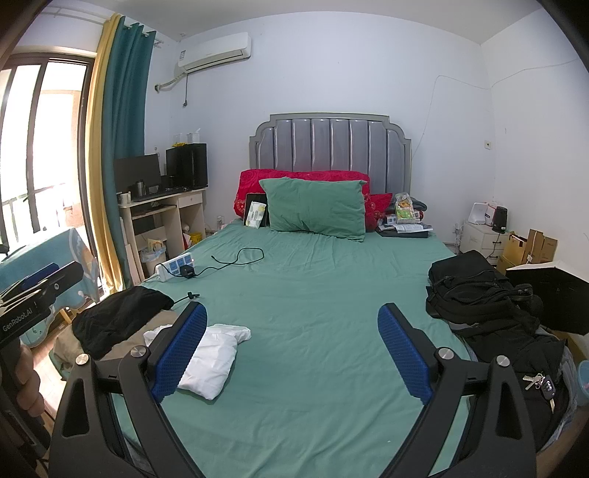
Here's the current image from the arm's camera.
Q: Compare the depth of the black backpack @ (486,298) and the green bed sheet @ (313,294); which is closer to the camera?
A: the black backpack
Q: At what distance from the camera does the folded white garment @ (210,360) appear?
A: 40.6 cm
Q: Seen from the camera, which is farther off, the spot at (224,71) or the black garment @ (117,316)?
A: the spot at (224,71)
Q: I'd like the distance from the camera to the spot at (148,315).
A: 48.9 cm
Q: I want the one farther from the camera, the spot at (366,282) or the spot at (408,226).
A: the spot at (408,226)
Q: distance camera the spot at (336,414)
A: 33.4 cm
